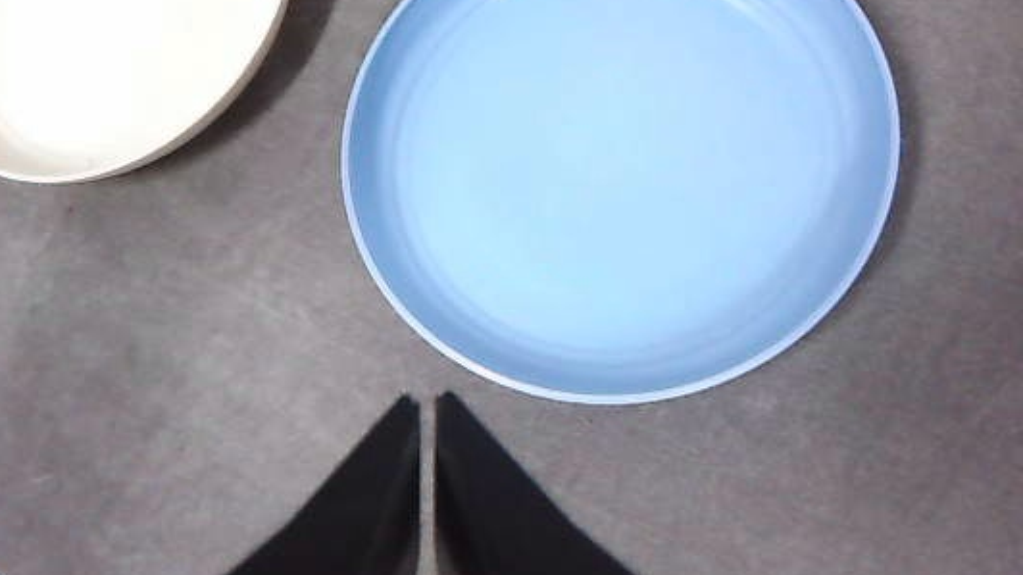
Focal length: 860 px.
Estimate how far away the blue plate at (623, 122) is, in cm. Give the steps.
True size ≈ 20.0 cm
Edge pixels: (343, 150), (898, 150)
Size in pixels = 898 - 343 = 555 px
Depth = focal length * true size / size in pixels = 860 * 20.0 / 555 = 31.0 cm
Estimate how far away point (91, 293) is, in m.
0.388
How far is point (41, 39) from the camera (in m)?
0.432
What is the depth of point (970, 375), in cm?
28.7
